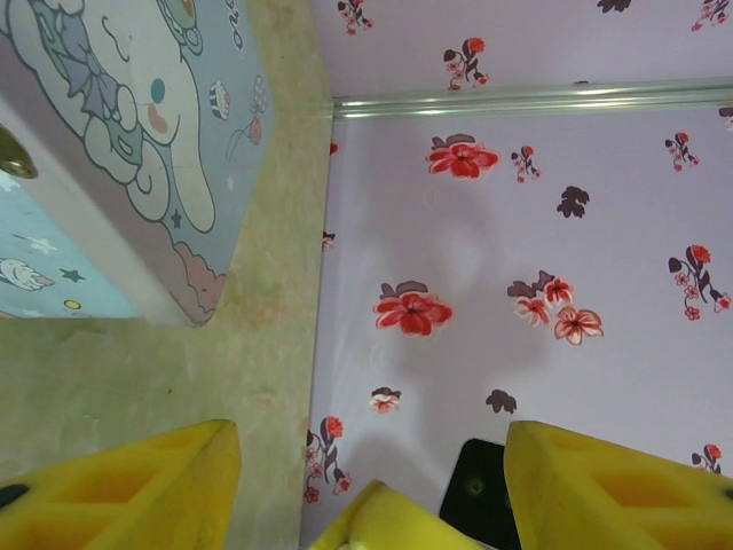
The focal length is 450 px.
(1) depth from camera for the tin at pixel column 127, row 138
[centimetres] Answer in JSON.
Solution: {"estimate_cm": 11.5}
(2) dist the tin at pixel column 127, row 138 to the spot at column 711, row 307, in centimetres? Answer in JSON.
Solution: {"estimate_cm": 78.1}
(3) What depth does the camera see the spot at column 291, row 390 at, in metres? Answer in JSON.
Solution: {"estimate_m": 0.515}
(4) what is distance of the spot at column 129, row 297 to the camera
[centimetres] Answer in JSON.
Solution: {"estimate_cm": 13.3}
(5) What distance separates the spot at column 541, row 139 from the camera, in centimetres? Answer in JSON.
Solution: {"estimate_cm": 75.9}
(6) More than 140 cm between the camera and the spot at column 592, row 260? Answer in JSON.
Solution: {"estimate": false}
